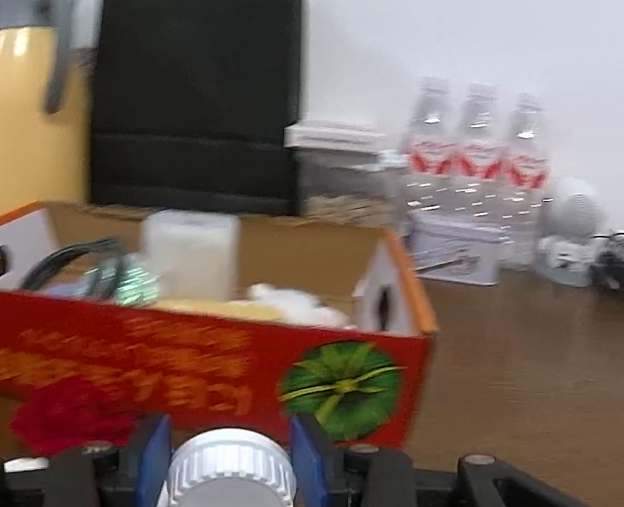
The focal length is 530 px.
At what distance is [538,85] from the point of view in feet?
2.105

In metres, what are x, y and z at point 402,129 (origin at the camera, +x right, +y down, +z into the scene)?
(0.120, -0.162, 0.676)

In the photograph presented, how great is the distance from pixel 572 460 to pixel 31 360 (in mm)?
315

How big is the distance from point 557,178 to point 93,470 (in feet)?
2.239

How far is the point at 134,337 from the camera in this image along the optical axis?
246 mm

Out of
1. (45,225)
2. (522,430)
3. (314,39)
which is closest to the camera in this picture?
(522,430)

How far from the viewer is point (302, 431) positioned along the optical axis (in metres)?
0.119

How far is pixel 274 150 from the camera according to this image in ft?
1.907

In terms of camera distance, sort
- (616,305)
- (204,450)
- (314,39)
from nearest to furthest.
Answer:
(204,450)
(616,305)
(314,39)

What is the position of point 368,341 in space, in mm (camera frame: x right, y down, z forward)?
(26, 40, 241)

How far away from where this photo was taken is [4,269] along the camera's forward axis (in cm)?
38.6

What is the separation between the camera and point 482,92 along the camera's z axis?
0.630 metres

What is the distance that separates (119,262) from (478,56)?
540 mm

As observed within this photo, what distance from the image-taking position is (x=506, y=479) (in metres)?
0.084

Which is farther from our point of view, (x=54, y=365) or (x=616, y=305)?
(x=616, y=305)

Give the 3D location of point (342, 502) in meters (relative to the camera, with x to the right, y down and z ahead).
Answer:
(0.007, 0.046, 0.091)

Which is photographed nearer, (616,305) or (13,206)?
(13,206)

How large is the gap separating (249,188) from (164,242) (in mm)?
246

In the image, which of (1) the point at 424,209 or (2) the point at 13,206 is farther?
(1) the point at 424,209

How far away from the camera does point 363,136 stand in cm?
53.3

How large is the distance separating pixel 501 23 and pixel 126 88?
1.595 ft

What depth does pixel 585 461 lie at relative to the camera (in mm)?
269

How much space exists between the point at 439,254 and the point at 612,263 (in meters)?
0.265
